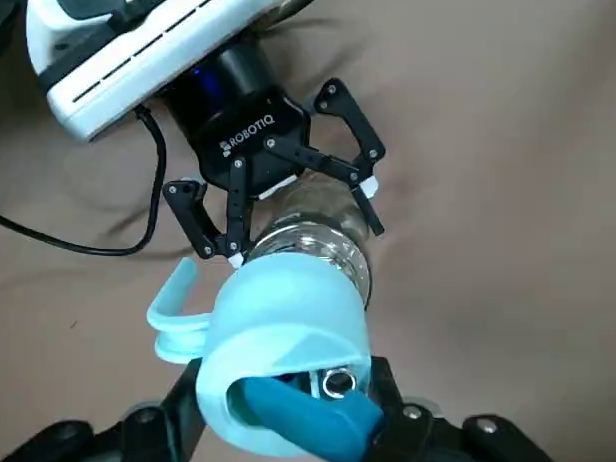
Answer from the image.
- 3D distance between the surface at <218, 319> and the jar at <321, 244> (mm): 62
